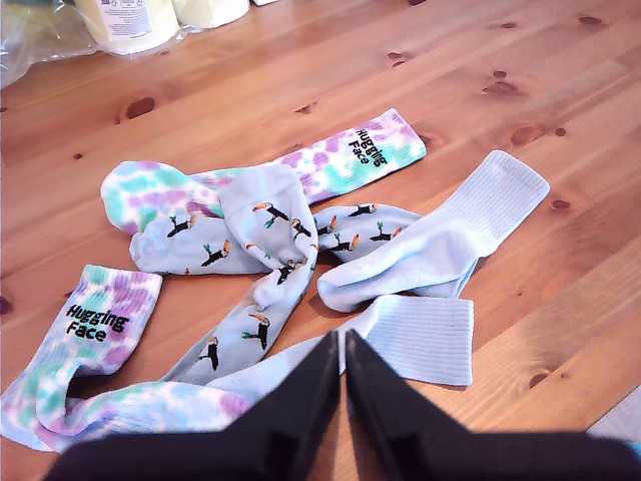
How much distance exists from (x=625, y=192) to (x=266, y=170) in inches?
12.77

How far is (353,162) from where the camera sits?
1.464 ft

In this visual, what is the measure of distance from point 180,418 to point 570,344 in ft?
0.93

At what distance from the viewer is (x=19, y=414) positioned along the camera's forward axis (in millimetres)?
312

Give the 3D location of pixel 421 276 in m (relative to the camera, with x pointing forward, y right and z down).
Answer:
(0.372, 0.077, 0.025)

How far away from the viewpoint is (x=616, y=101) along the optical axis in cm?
46.9

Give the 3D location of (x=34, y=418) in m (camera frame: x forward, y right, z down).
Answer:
(0.309, -0.199, 0.117)

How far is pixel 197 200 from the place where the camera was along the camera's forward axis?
0.41 m

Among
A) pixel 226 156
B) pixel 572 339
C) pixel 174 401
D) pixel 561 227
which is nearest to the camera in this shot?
pixel 174 401

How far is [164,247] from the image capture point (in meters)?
0.39

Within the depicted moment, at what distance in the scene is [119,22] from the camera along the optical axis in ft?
1.79

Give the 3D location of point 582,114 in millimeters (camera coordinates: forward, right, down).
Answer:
(464, 259, -134)

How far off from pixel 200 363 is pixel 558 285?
28.6 centimetres

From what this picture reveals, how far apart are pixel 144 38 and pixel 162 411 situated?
18.58 inches

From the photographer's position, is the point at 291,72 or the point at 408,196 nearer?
the point at 408,196

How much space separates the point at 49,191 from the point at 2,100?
0.619 feet

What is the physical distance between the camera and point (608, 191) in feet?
1.35

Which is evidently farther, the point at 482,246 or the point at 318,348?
the point at 482,246

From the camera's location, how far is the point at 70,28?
0.54 metres

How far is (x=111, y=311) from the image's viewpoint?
1.221 feet

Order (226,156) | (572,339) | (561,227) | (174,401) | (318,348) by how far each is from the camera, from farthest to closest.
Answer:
(226,156) > (561,227) > (572,339) > (174,401) > (318,348)

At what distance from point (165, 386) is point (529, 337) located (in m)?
0.27

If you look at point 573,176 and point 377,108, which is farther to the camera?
point 377,108
